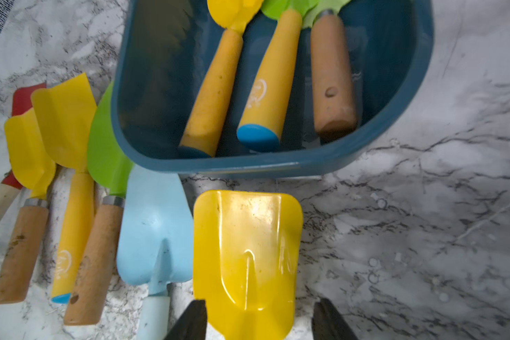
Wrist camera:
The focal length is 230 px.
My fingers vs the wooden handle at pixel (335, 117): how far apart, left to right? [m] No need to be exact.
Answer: 0.04 to the right
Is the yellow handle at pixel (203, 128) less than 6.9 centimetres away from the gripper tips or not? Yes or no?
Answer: no
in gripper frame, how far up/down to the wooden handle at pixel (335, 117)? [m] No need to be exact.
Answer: 0.06 up
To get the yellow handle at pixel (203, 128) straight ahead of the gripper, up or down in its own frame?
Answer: up
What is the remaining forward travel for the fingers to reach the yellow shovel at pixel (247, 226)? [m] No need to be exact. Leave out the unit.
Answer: 0.05
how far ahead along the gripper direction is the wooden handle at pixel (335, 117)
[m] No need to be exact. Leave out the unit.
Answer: 0.06
